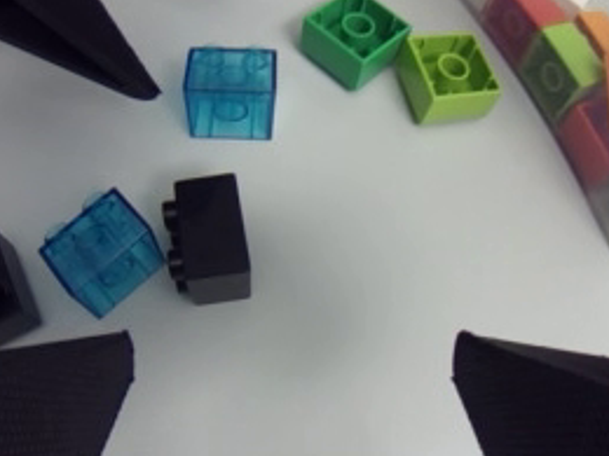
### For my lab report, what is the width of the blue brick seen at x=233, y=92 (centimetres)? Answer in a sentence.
Measured across, the blue brick seen at x=233, y=92 comes to 3.1 centimetres.

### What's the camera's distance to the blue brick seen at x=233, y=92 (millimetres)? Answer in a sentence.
From where the picture was taken, the blue brick seen at x=233, y=92 is about 179 millimetres away.

